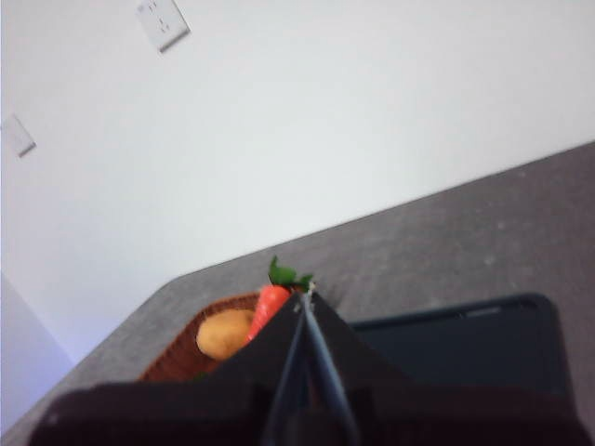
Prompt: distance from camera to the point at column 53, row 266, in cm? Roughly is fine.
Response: 123 centimetres

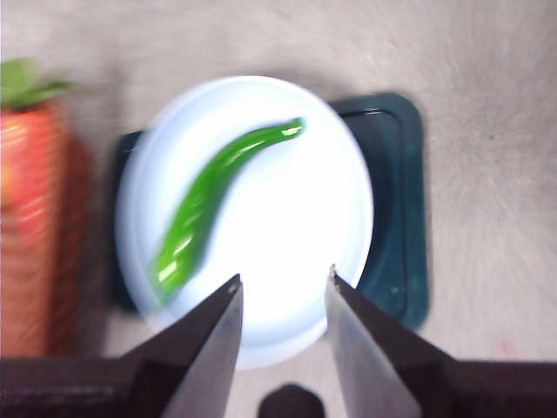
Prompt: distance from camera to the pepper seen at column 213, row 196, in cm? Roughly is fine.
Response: 29 centimetres

